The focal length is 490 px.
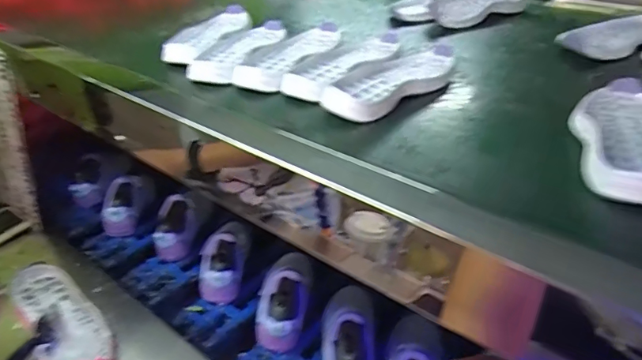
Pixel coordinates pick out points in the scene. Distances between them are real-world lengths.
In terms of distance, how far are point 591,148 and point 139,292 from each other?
724mm

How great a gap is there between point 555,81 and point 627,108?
4.11 inches

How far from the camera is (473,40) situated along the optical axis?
2.374 ft

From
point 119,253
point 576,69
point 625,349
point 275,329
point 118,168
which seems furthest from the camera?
point 118,168

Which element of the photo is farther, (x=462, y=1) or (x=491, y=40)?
(x=462, y=1)

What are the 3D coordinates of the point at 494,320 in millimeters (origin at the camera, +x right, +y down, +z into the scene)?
(157, 127, 443)

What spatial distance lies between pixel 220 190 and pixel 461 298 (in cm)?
73.9

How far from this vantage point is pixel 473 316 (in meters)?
0.45

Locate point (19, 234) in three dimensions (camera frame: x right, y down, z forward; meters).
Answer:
(-0.569, 0.104, 0.924)

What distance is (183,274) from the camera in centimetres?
89.3

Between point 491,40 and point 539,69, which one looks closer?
point 539,69

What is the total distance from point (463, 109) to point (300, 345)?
0.43 metres

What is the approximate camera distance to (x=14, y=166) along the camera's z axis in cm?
89.5

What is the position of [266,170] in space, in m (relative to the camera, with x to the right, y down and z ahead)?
(-0.131, -0.022, 1.187)

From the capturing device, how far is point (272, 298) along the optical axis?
72.6cm

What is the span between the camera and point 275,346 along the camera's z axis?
2.302 ft

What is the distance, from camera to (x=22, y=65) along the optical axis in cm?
99.2

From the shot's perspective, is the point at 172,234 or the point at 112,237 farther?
the point at 112,237

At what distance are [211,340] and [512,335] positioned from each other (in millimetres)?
470

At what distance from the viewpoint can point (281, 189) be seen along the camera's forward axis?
1193 millimetres

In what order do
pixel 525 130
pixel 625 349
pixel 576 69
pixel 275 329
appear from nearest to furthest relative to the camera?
pixel 525 130, pixel 576 69, pixel 275 329, pixel 625 349

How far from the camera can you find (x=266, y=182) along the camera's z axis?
1186mm

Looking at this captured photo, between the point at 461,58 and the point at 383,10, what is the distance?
0.813ft
